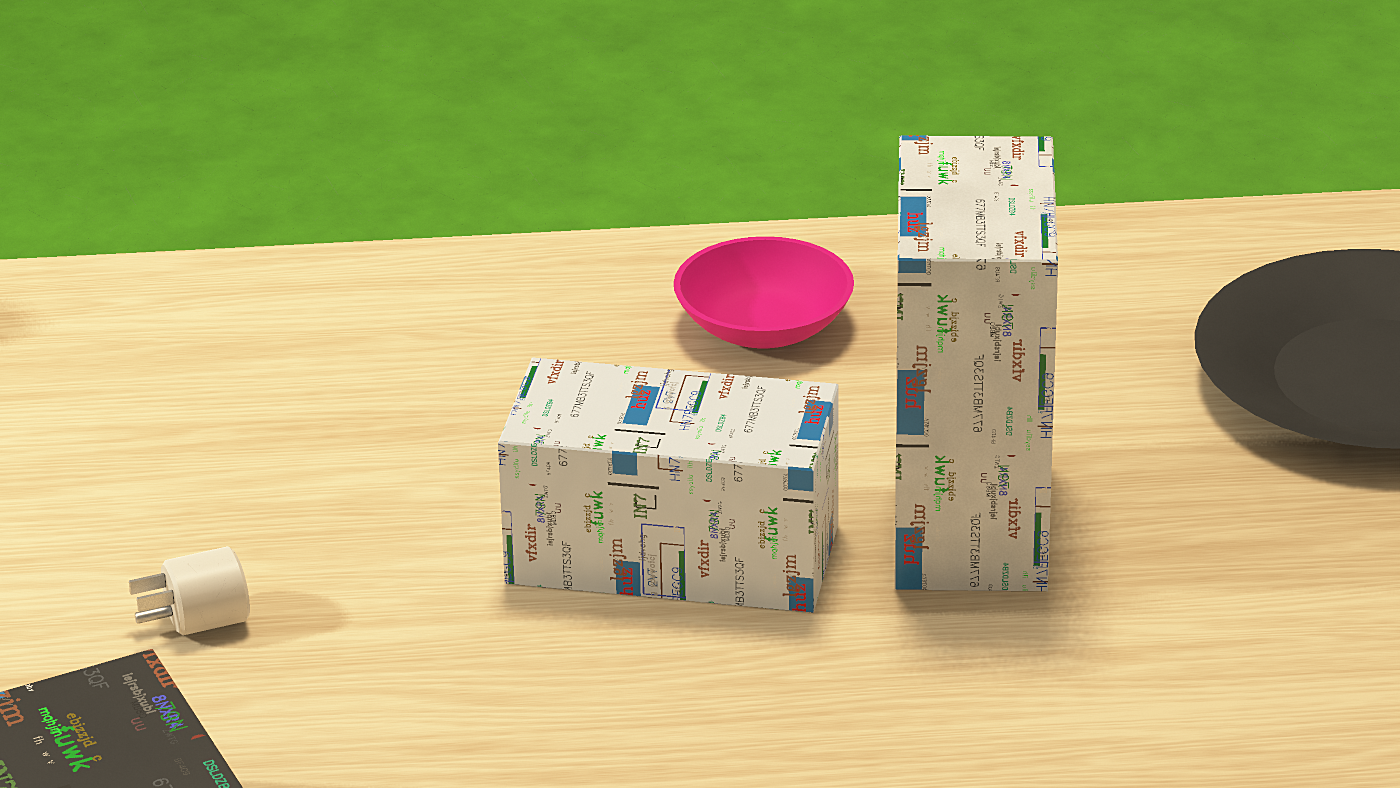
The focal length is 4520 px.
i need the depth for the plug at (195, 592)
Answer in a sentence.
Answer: I'd estimate 183 cm.
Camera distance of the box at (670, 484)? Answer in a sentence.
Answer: It's about 183 cm away.
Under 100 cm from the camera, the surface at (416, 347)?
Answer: no
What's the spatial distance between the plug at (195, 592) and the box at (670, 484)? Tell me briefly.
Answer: Close to 20 cm.
